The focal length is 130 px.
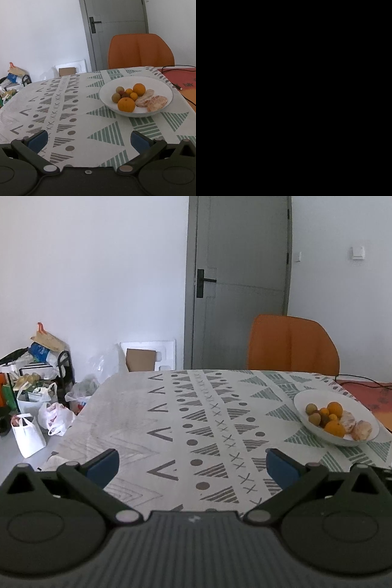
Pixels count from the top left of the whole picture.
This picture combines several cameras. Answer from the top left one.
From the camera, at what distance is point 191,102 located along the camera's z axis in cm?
31.4

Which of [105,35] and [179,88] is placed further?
[105,35]

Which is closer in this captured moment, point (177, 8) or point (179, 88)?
point (179, 88)

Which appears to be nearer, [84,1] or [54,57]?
[84,1]

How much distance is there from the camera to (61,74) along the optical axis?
183.3 centimetres

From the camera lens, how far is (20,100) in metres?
0.486

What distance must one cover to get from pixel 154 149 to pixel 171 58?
887mm

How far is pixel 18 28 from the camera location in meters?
1.481

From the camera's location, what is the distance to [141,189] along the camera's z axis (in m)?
0.041

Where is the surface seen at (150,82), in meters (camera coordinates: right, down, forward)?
(0.170, -0.050, 0.395)

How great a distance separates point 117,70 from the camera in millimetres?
603

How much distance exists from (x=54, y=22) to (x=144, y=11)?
128.0 cm

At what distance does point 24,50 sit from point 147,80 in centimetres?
192.6

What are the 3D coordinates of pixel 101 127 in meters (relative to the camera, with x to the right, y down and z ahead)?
(0.008, 0.068, 0.295)

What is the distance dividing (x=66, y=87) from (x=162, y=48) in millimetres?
711

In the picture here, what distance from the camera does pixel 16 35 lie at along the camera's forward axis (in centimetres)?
153.3

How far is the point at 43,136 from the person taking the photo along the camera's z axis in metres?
0.113

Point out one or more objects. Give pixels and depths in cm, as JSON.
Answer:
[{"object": "orange chair", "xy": [140, 50], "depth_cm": 84.2}, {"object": "white bowl", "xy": [162, 88], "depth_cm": 35.2}]
